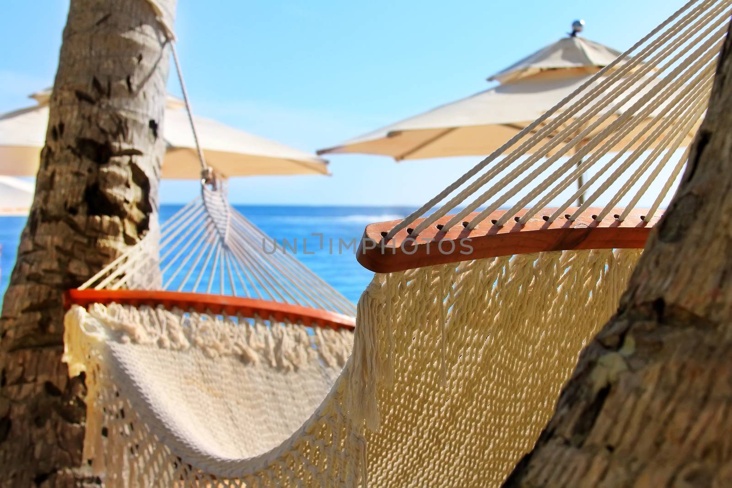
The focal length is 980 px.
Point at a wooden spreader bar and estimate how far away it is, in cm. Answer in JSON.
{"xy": [499, 238], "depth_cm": 246.7}
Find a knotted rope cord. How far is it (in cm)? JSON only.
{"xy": [594, 140], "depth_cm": 250.5}
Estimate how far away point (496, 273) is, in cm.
250.9
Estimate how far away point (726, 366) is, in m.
1.906
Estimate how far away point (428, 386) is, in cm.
254.4
